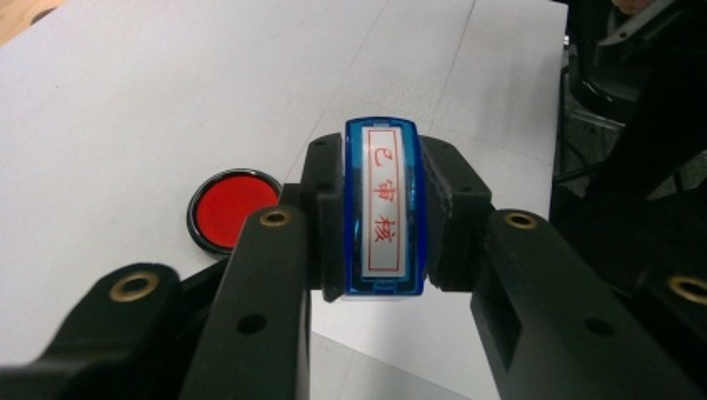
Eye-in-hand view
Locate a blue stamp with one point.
column 384, row 207
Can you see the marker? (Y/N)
N
